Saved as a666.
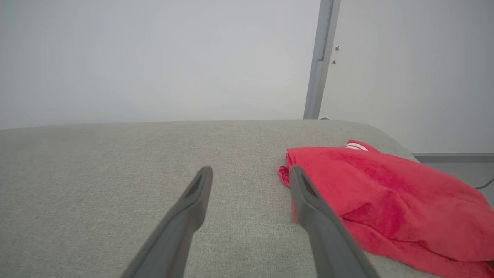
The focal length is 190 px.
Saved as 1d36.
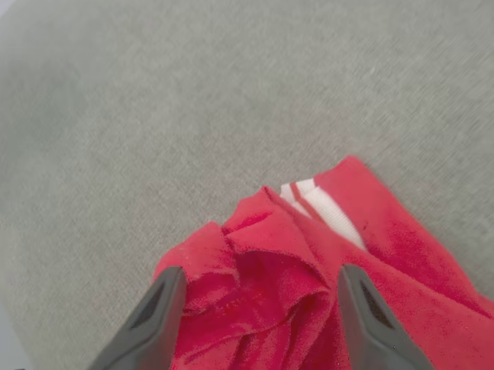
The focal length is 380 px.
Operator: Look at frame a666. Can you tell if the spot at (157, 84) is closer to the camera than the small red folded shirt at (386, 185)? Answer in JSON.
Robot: {"estimate": false}
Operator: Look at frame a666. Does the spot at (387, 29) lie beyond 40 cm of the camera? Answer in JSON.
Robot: {"estimate": true}
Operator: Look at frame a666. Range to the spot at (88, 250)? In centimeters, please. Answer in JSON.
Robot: {"estimate_cm": 19.3}
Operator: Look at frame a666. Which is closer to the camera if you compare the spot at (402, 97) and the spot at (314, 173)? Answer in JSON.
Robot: {"estimate": "spot at (314, 173)"}
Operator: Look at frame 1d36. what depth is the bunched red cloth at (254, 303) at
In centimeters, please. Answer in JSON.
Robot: {"estimate_cm": 13.3}
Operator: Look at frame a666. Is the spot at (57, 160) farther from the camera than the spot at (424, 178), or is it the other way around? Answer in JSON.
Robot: {"estimate": "spot at (57, 160)"}
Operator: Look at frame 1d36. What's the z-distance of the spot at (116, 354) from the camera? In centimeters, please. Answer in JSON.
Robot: {"estimate_cm": 7.3}
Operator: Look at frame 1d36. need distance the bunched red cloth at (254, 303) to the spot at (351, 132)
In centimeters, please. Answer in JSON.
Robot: {"estimate_cm": 13.1}
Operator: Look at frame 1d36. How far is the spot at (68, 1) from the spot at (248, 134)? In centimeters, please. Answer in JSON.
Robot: {"estimate_cm": 28.8}
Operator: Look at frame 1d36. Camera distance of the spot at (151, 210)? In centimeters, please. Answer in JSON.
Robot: {"estimate_cm": 25.5}
